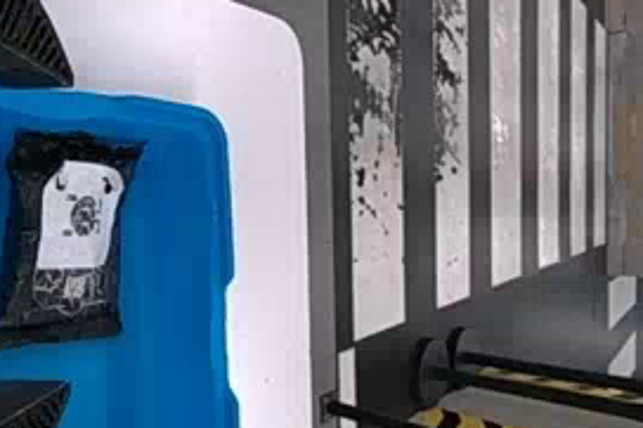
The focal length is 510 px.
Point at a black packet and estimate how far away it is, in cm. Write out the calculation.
Location: (72, 171)
Edges: (5, 237), (120, 250)
Size in pixels = √((120 − 5)² + (250 − 237)²) = 116 px
True size ≈ 7.1 cm
Distance from the camera = focal length × true size ÷ size in pixels = 510 × 7.1 ÷ 116 = 31.2 cm
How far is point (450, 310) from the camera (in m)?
2.618
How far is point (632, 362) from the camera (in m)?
6.895
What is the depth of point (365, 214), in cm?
201.9
